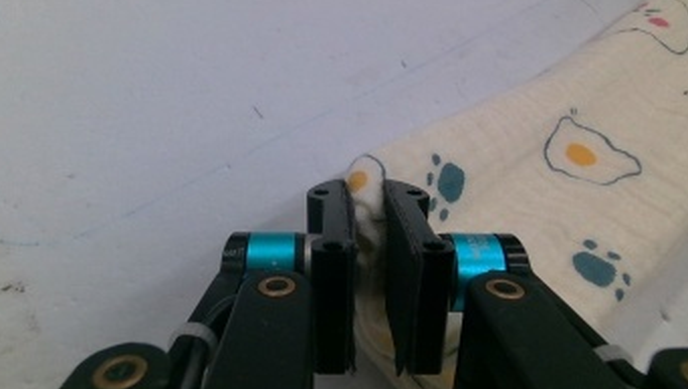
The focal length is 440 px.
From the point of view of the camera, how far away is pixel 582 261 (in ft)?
0.335

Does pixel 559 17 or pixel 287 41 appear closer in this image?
pixel 287 41

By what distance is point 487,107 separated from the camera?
14.4 cm

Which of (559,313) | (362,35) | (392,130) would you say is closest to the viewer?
(559,313)

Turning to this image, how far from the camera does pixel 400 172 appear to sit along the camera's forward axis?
11.5 centimetres

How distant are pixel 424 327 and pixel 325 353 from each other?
0.019 meters

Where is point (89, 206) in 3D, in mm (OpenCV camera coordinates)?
(-70, 3, 117)

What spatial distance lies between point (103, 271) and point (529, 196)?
0.113 meters

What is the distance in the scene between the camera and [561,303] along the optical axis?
2.89 inches

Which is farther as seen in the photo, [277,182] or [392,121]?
[392,121]

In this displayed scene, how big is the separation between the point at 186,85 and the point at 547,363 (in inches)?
5.26

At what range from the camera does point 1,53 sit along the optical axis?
0.135 metres

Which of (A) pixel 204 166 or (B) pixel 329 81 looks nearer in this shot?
(A) pixel 204 166

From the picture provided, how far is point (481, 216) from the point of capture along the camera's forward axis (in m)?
0.113

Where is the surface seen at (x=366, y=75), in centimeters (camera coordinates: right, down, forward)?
(0.8, -4.6, 16.9)

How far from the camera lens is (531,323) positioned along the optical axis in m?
0.063

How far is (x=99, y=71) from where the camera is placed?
0.141 m

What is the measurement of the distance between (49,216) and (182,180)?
0.118 ft

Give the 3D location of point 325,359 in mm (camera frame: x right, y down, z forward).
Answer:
(-3, 30, 80)

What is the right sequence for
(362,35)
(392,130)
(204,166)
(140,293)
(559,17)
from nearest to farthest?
(140,293) < (204,166) < (392,130) < (362,35) < (559,17)

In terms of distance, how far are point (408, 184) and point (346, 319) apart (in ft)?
0.124

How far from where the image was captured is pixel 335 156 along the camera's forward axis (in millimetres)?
146

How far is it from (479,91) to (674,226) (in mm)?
86
